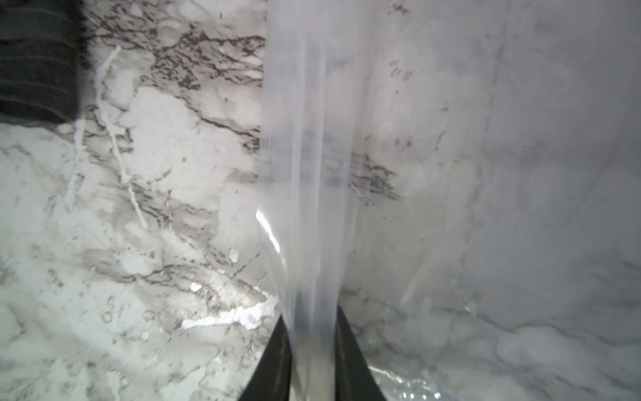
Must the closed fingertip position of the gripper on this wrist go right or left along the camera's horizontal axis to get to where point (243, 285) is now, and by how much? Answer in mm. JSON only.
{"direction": "left", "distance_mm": 32}

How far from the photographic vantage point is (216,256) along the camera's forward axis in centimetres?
10.3

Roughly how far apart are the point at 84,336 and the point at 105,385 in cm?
2.4

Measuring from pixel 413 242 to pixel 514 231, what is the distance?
0.04 meters

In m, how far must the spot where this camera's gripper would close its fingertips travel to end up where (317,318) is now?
0.002

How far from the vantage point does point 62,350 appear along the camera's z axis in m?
0.11

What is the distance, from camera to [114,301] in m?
0.11

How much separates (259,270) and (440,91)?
106 mm

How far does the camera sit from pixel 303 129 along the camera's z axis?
9.7 cm

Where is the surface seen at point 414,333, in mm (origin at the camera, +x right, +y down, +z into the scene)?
(44, 56, 96)

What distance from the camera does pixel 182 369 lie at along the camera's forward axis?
106 millimetres

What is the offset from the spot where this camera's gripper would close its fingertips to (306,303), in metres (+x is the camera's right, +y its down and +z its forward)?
(-0.003, -0.007, 0.002)

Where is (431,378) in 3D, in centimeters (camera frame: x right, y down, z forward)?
(5.1, 7.3, 9.6)

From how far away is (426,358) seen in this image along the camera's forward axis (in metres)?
0.10

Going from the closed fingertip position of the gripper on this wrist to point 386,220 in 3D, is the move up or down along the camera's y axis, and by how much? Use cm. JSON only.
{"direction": "up", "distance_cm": 4.1}

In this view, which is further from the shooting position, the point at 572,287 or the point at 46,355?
the point at 46,355

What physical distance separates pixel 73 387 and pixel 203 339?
72 mm

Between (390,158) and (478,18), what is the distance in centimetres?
6.4

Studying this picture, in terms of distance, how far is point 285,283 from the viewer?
0.10m

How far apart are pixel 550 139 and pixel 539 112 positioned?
1.1 cm

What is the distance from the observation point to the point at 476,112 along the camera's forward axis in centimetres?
9.2

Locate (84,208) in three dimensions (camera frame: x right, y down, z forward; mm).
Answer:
(-110, 6, 108)

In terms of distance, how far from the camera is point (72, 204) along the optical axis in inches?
4.26
